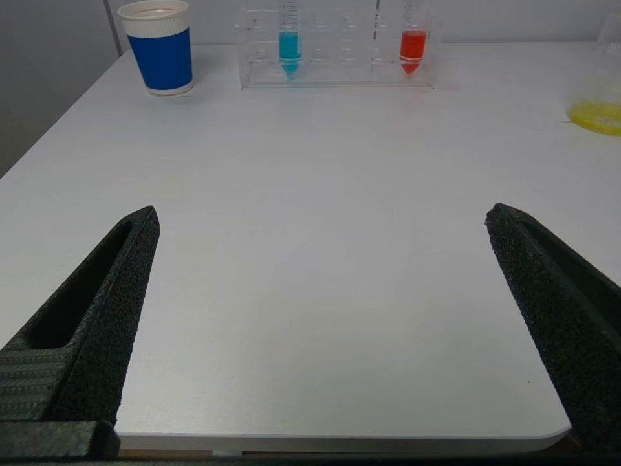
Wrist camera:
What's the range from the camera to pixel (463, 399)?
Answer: 221 millimeters
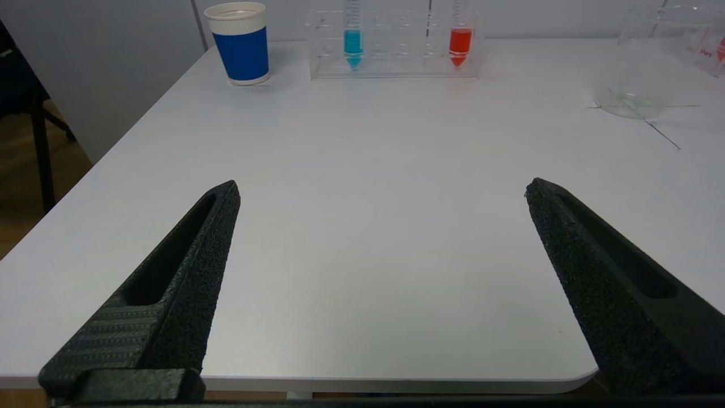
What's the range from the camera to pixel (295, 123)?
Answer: 430 millimeters
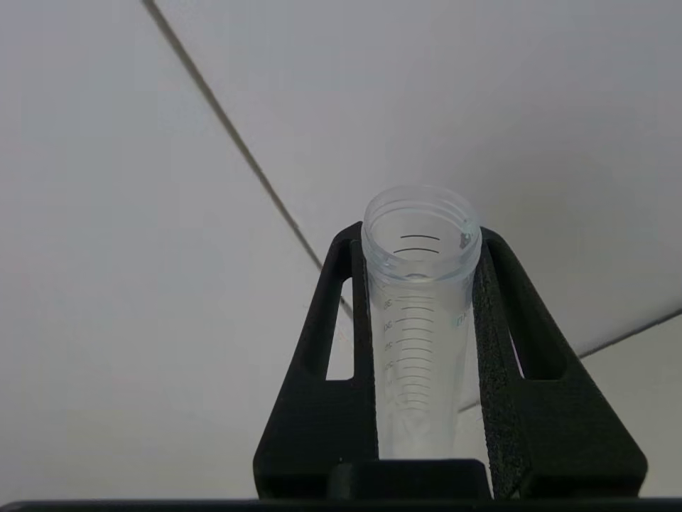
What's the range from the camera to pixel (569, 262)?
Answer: 357 millimeters
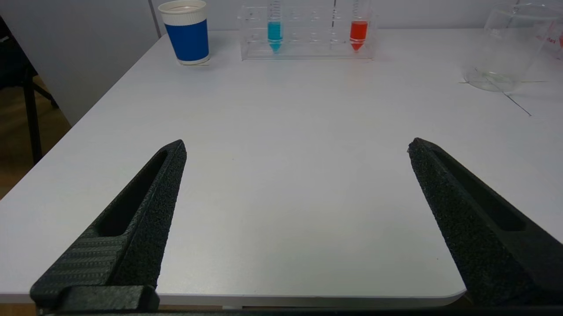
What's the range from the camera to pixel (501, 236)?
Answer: 73 millimeters
